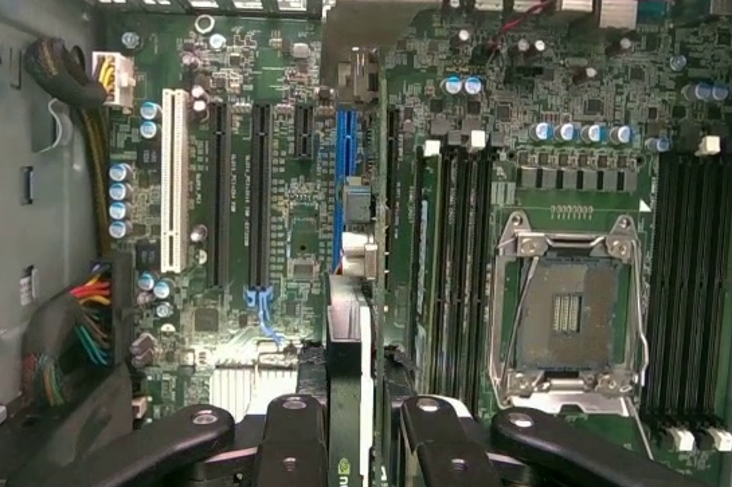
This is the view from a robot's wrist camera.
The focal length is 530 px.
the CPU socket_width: 0.079 m.
